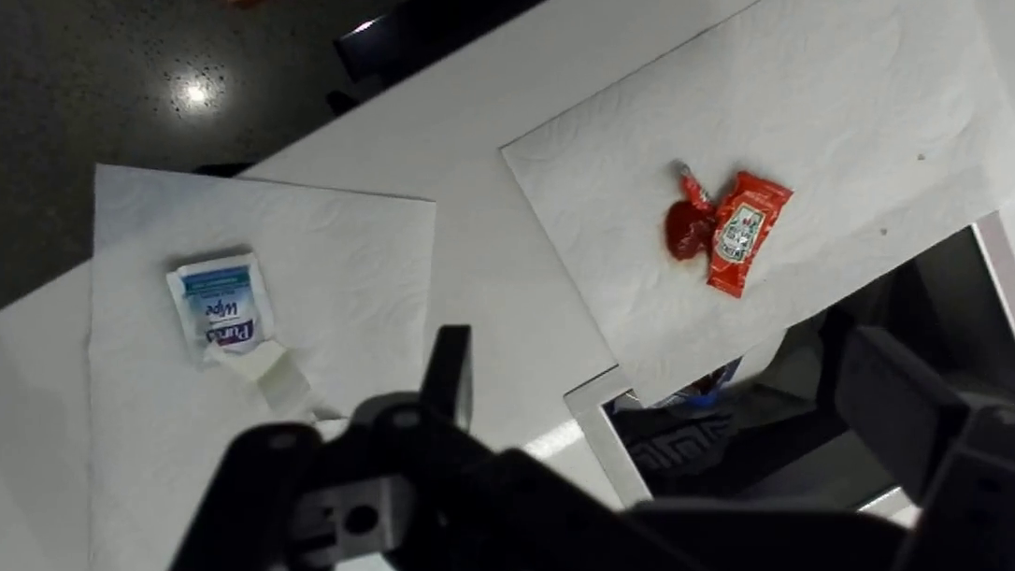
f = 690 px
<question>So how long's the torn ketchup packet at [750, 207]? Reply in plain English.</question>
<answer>I'd say 68 mm.</answer>
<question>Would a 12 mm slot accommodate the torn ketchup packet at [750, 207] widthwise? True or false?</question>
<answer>False.</answer>
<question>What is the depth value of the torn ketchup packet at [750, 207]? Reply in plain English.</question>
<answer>That's 400 mm.</answer>
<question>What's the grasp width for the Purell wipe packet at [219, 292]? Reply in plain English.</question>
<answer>My estimate is 49 mm.</answer>
